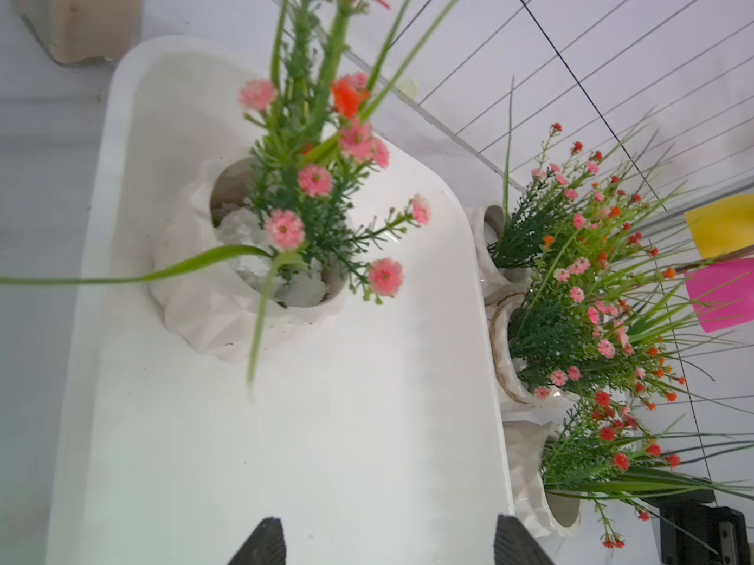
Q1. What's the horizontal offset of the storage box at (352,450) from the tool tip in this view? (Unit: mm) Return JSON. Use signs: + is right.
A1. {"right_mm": -20}

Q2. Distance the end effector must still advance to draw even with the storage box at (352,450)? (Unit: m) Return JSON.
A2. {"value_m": 0.132}

